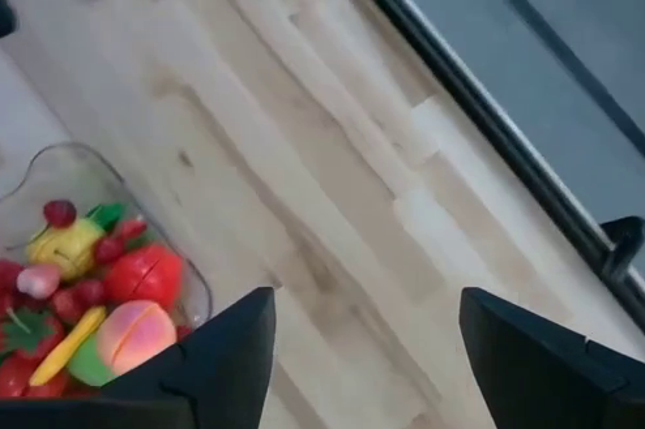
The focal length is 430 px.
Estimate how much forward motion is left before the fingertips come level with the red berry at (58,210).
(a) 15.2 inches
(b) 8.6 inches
(b)

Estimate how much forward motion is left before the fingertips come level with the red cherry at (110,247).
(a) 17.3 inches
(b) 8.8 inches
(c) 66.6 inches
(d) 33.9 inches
(b)

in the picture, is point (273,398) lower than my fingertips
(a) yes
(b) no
(a)

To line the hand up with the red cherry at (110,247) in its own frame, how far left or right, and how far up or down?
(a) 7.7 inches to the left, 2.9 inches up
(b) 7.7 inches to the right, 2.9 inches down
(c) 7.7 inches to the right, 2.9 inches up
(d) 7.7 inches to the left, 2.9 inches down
(d)

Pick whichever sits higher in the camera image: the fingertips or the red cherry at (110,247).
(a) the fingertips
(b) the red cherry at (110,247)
(b)

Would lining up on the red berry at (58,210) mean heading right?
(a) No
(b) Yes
(a)

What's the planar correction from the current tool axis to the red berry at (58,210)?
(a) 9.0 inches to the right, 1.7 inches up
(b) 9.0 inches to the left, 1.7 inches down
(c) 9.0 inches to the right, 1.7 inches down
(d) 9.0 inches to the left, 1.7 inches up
(b)

